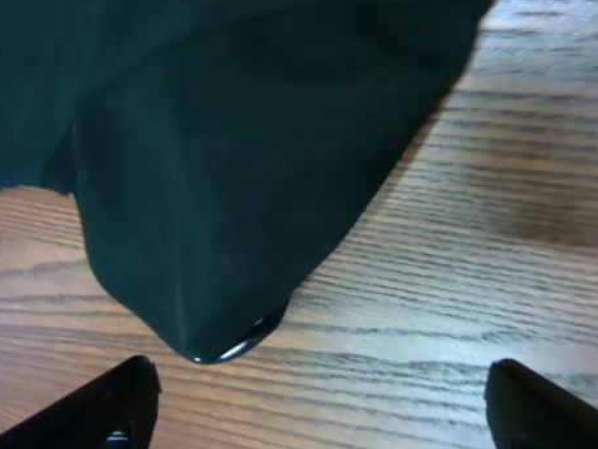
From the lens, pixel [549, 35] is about 10.9 cm away.
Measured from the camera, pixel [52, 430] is 6.3 cm away.
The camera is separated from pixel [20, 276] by 23.3 cm.
